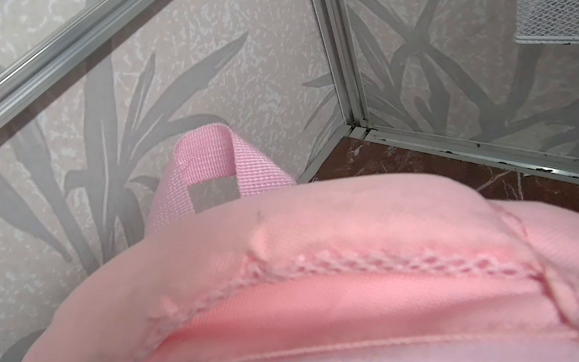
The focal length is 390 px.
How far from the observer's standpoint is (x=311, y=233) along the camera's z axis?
0.302 feet

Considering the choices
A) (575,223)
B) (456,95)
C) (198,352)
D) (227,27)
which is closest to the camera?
(198,352)

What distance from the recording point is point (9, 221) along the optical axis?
347 mm

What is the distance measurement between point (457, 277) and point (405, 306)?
1.3 centimetres

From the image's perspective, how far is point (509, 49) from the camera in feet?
1.867

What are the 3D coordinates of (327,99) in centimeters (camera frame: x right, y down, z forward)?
(6.0, -13.8, 73.1)

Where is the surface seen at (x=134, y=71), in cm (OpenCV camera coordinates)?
(-18.0, -11.9, 42.4)

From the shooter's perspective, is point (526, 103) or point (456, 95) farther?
point (456, 95)

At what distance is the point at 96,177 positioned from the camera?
0.414 m

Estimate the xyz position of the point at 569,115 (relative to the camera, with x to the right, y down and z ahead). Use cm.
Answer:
(34.7, -7.9, 59.3)

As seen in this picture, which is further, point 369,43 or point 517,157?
point 369,43

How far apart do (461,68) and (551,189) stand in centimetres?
18.8

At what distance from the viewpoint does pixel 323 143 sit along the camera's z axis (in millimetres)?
746

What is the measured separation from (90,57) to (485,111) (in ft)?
1.840

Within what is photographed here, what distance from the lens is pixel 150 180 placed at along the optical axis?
473 mm

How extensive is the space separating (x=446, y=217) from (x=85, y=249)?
0.431 m

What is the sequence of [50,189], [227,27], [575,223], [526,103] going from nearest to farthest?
[575,223] → [50,189] → [227,27] → [526,103]

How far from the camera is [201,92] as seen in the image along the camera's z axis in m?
0.508

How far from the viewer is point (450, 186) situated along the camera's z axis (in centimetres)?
10.8

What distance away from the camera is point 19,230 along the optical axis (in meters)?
0.358

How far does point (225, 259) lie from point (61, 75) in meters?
0.327
